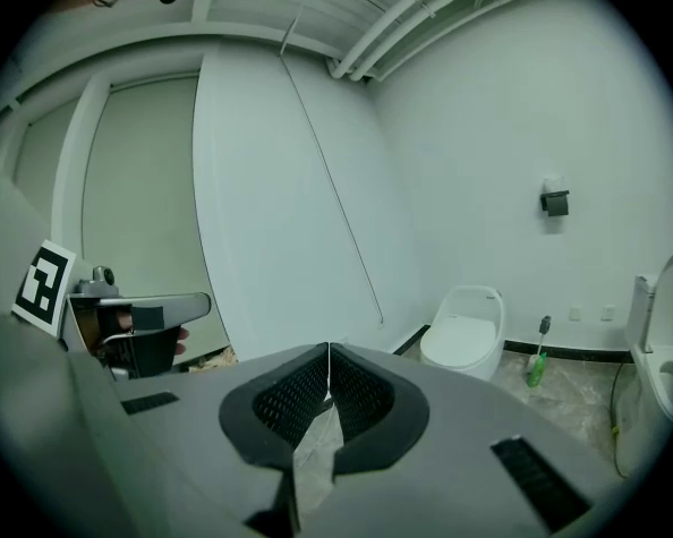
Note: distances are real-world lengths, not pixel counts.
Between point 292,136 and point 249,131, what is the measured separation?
0.820 ft

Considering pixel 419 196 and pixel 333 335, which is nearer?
pixel 333 335

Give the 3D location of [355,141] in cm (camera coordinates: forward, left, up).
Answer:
(108.9, -14.5, 95.3)

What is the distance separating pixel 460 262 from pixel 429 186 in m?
0.639

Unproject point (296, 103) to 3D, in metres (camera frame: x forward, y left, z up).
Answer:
(0.825, 0.257, 1.076)

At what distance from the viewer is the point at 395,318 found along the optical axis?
128.9cm

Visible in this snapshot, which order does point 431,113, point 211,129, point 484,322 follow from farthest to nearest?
point 431,113 → point 484,322 → point 211,129

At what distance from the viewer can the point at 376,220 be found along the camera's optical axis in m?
1.178

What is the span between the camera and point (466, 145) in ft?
2.782

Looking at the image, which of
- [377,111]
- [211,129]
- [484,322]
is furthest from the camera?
[377,111]

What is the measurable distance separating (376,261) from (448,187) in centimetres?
78.1

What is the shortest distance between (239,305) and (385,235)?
1.041m

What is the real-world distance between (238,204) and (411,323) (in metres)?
1.541

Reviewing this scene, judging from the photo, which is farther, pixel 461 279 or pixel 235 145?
pixel 461 279

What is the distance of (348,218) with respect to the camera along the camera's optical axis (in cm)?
103.6

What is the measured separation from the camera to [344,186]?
3.367 feet

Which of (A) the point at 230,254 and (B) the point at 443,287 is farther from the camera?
(B) the point at 443,287

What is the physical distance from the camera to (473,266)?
1095 mm

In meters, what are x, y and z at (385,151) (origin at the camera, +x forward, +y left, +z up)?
(1.274, -0.434, 1.017)

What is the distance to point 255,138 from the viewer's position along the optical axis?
0.712 metres

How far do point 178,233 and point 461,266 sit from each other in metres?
1.838

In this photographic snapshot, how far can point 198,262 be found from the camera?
0.716m

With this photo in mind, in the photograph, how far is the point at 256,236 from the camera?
0.742 metres
